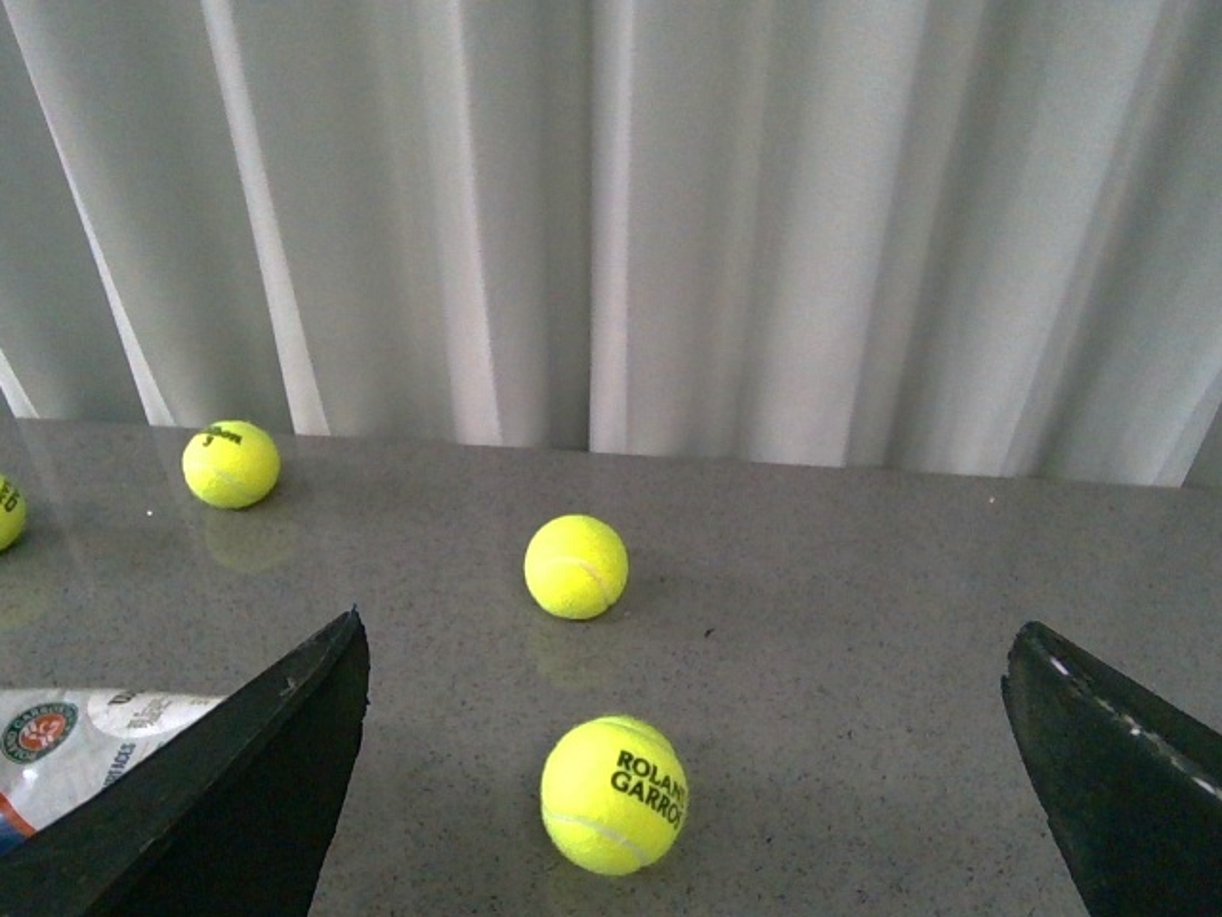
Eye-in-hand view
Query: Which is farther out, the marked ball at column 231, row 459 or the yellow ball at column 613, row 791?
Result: the marked ball
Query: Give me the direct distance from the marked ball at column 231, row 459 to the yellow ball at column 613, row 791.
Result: 40.8 cm
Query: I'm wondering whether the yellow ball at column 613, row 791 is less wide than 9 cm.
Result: yes
